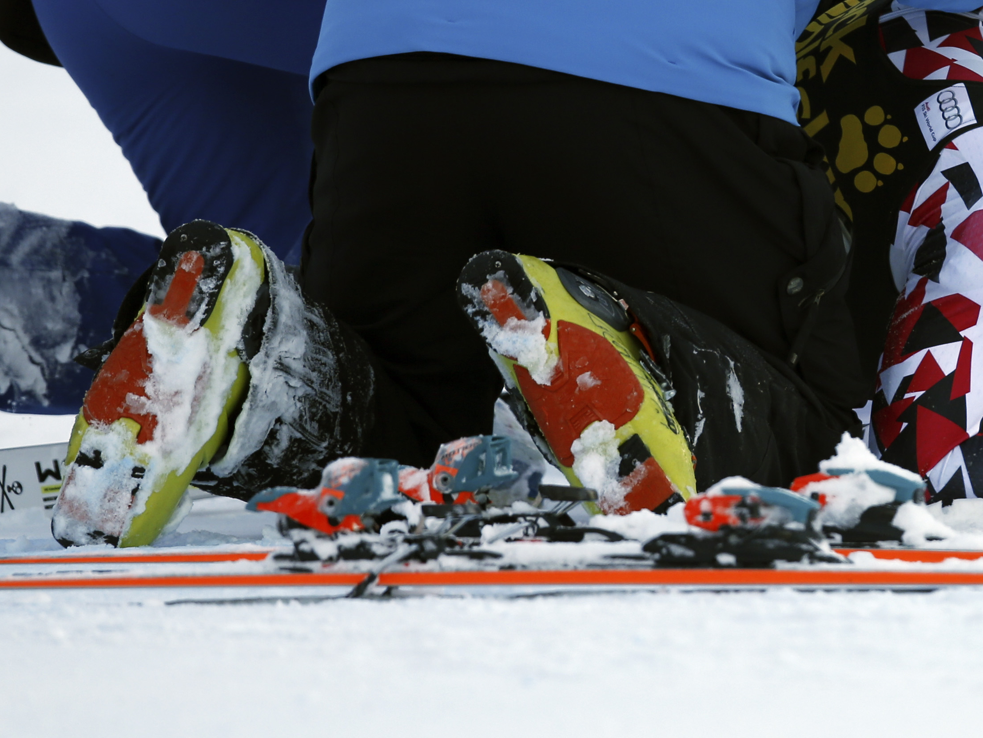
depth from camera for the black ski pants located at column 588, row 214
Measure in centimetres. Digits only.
204

